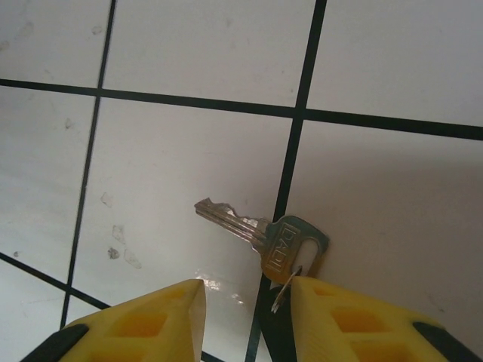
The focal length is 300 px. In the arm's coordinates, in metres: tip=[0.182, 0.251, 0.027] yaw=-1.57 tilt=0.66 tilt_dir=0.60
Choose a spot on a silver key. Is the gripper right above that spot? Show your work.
Silver key: at (281, 243)
Going straight down, the gripper lands at: (266, 281)
Offset right in the image ~ 0.006 m
Offset up in the image ~ 0.014 m
Image right, in the arm's axes = (cos(yaw), sin(yaw)) = (cos(-1.57), sin(-1.57)) = (0.001, -1.000)
Image up, in the arm's axes = (-sin(yaw), cos(yaw)) = (1.000, 0.001)
Move = offset right * image right + offset up * image up = 0.006 * (0.001, -1.000) + 0.014 * (1.000, 0.001) = (0.014, -0.006) m
Goal = tip + move = (0.182, 0.251) + (0.014, -0.006) = (0.196, 0.245) m
Length of the move = sqrt(0.014**2 + (-0.006)**2) = 0.015 m
Lined up (within 0.02 m)? 0.015 < 0.02, so yes
